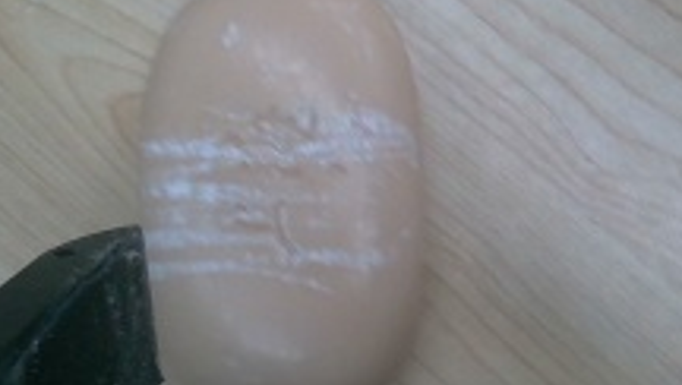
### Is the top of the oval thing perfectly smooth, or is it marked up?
It is marked up, with rough lines and whitish streaks across its middle.

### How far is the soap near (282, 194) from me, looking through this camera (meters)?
~0.13 m

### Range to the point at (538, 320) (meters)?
~0.15 m

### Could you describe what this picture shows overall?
A beige, oval object that looks like a bar of soap rests on a pale surface with a wood grain. Its top has uneven marks and whitish streaks running across the middle. A dark, angular piece, probably part of the gripper, pokes in at the lower left, and the picture is a little blurry.

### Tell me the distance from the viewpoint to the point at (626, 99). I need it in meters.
~0.15 m

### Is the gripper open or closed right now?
Can't tell from this view

